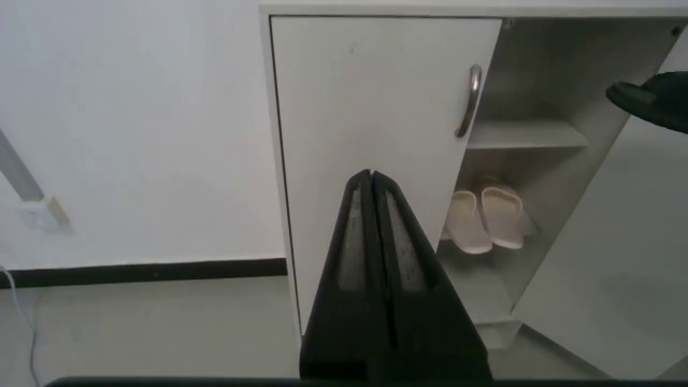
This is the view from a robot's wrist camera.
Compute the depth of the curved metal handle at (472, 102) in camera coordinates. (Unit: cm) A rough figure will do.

Around 43 centimetres

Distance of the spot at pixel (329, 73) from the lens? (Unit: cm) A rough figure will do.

Around 40 centimetres

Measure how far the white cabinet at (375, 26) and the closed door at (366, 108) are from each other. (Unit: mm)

Around 93 millimetres

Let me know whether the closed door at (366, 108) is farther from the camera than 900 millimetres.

No

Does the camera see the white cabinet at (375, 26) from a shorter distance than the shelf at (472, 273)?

Yes

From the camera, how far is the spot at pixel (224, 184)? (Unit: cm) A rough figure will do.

Around 84 centimetres

